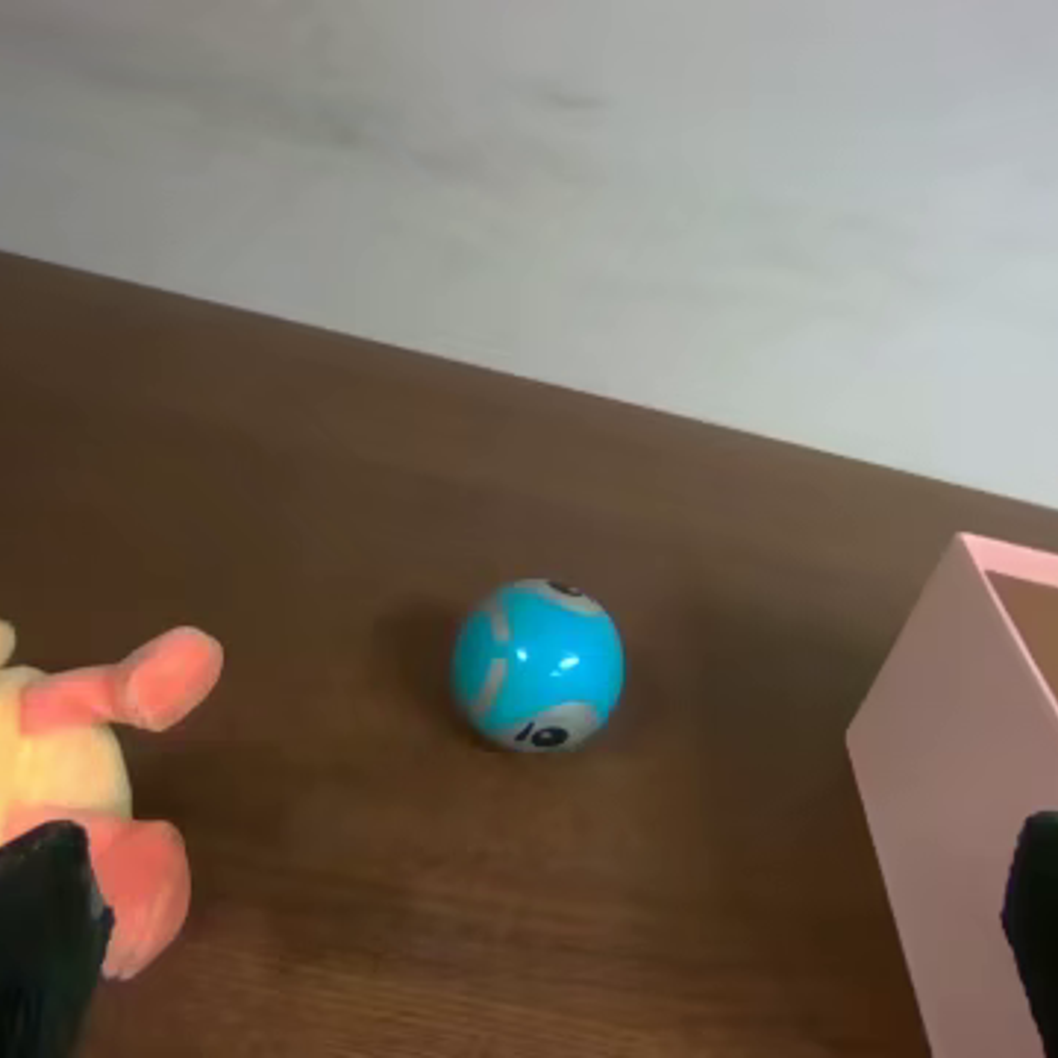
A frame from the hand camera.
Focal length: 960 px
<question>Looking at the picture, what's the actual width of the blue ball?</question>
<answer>57 mm</answer>
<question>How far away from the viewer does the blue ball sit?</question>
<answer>310 mm</answer>
